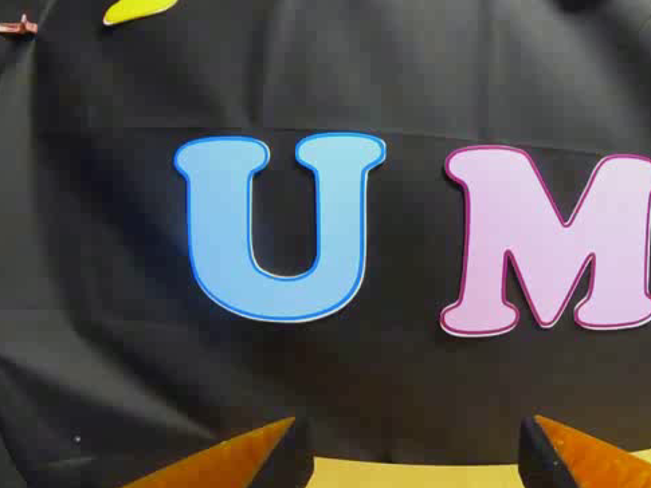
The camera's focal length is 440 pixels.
Let me know whether the point at (x=133, y=97) is farther from the camera than 20in. (Y/N)
Y
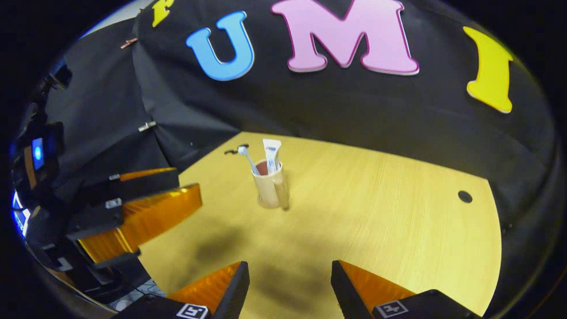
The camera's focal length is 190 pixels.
Let me know whether the loaded cup at (x=270, y=184) is farther from the camera than 9in. (Y/N)
Y
